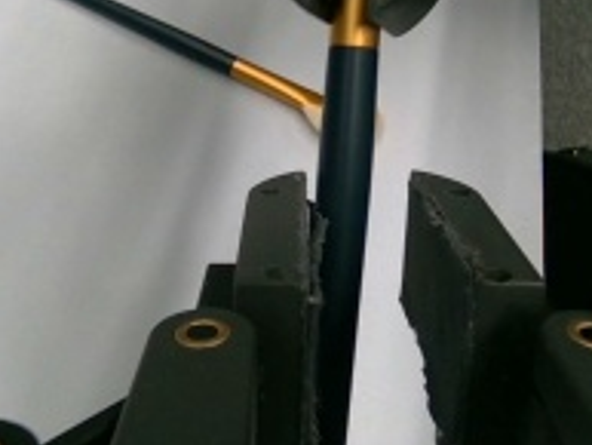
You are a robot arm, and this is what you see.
point [565, 418] range from camera	6.7 cm
closer to viewer point [578, 170] vs point [446, 234]	point [446, 234]
closer: point [108, 400] or point [277, 191]	point [277, 191]
